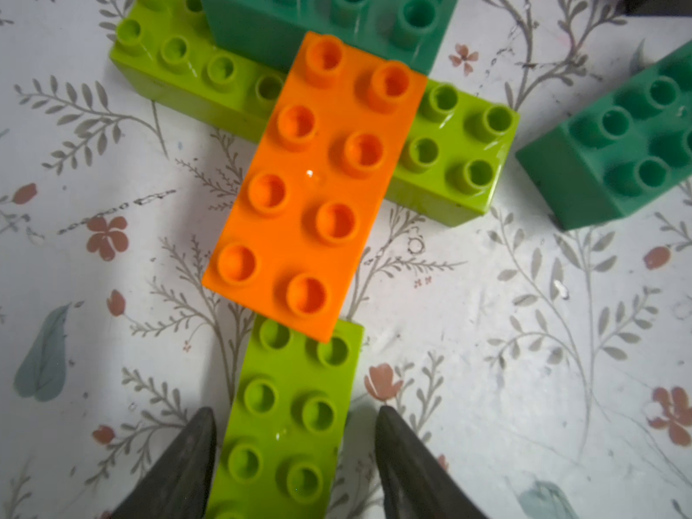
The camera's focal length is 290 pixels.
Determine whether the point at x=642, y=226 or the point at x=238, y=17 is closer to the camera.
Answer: Should be the point at x=238, y=17.
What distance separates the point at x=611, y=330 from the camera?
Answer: About 11.0 cm from the camera.
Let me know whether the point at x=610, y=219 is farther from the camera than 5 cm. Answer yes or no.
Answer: yes
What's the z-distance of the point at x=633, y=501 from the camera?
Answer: Around 10.6 cm.
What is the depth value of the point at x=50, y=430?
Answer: Estimated at 8.1 cm.
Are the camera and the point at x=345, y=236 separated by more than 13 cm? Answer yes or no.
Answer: no
